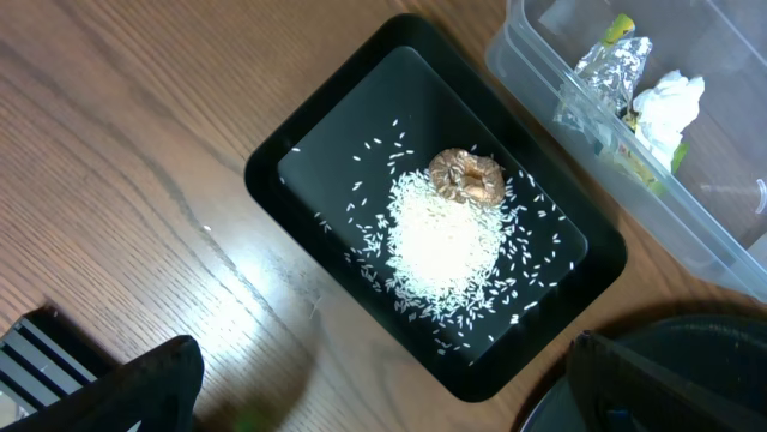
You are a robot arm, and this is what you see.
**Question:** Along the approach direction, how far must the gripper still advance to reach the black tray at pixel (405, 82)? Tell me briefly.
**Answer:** Around 271 mm to go.

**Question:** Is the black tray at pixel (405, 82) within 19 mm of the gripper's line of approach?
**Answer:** no

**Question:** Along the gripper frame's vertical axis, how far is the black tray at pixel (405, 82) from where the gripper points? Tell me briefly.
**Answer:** The gripper should go 30 mm up.

